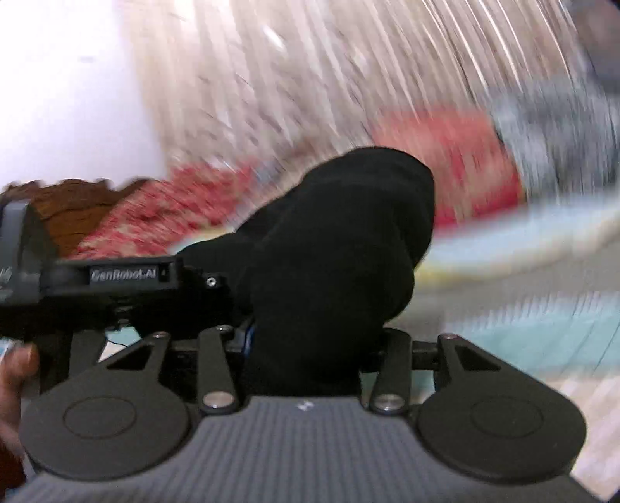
The wooden headboard at (78,201) appears at a camera distance of 85.6 cm.
The surface at (442,75) and the surface at (154,144) differ in depth, and the closer of them is the surface at (442,75).
The surface at (85,90) is farther from the camera than the surface at (443,206) by 50.6 cm.
